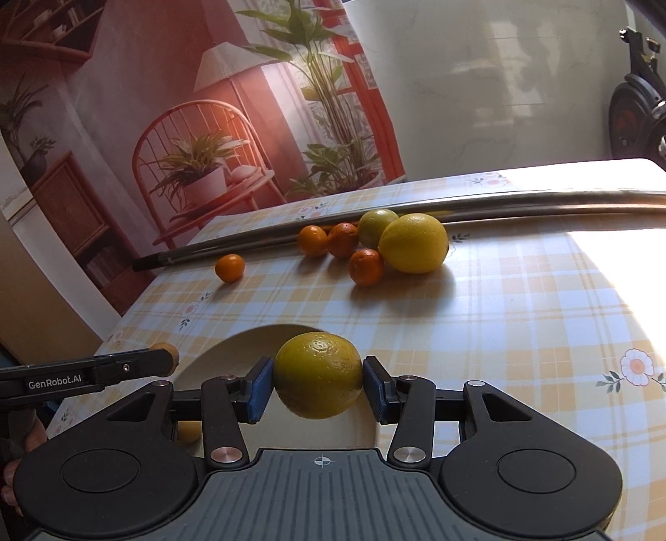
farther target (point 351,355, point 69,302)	point 69,302
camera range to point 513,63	81 centimeters
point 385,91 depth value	110 centimeters
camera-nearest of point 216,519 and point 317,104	point 216,519
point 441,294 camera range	26 centimeters
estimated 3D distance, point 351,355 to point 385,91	133 centimeters
